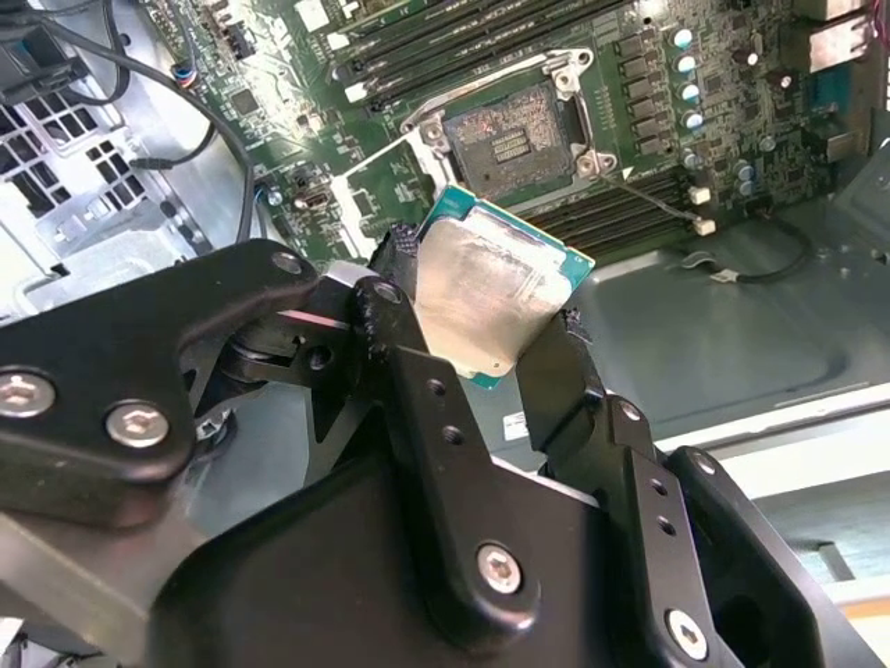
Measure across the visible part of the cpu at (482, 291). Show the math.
Physical span ~ 3.9 cm
Opposite edges: (417, 255), (543, 326)
Span in pixels = sqrt((543 - 417)**2 + (326 - 255)**2) = 145 px
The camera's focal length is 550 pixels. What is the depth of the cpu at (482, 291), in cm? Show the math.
Distance = focal length * physical span / span in pixels = 550 * 3.9 / 145 = 14.8 cm
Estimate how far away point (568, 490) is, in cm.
9.2
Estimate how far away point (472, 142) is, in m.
0.29
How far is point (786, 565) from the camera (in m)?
0.09
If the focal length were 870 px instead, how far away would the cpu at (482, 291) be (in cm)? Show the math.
Distance = focal length * physical span / span in pixels = 870 * 3.9 / 145 = 23.4 cm
